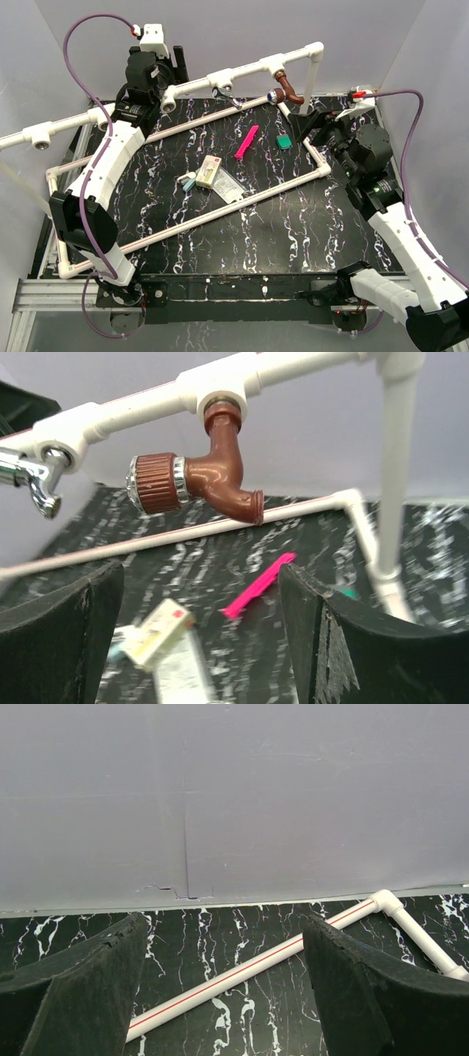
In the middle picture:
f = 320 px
Q1. how much further forward from the jaw tips to the reddish-brown faucet seen at (220, 487)
No need to be exact.
A1. About 54mm.

Q2. How far should you strafe to line up with the silver faucet seen at (15, 469)? No need to be exact.
A2. 150mm to the left.

Q3. How far to go forward till I'm level with the silver faucet seen at (15, 469)? No need to be exact.
A3. About 117mm.

Q4. gripper pushed 300mm where it points... still short of the pink strip seen at (258, 586)?
A4. No.

Q5. I need to line up with the reddish-brown faucet seen at (220, 487). How far sideways? No need to be exact.
A5. 11mm to the right.

Q6. Lateral shift needed to align the end effector with the pink strip seen at (258, 586)? No need to be exact.
A6. 81mm to the right.

